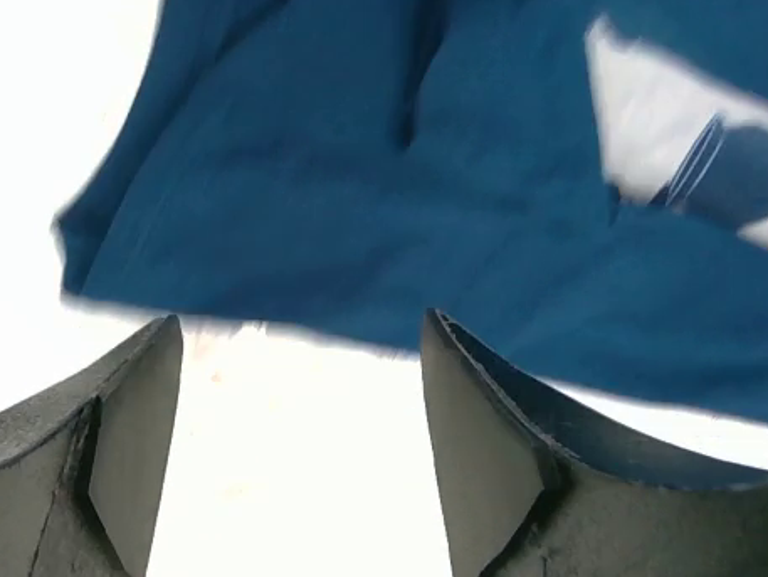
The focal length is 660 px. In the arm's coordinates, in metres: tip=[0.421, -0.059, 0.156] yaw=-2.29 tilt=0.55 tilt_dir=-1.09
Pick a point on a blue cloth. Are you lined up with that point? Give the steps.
Blue cloth: pixel (357, 147)
Going straight down, the gripper lands at: (228, 177)
Gap right in the image ≈ 0.056 m
Gap up in the image ≈ 0.010 m
Image right, in the arm's axes = (cos(yaw), sin(yaw)) = (cos(-2.29), sin(-2.29)) = (-0.659, -0.752)
Image up, in the arm's axes = (-sin(yaw), cos(yaw)) = (0.752, -0.659)
Move = gap right × image right + gap up × image up = 0.056 × (-0.659, -0.752) + 0.010 × (0.752, -0.659) = (-0.029, -0.049) m
Target = tip + move = (0.421, -0.059) + (-0.029, -0.049) = (0.392, -0.108) m
Length of the move = √((-0.029)² + (-0.049)²) = 0.057 m
Lined up (within 0.02 m)? 0.057 ≥ 0.02, so no
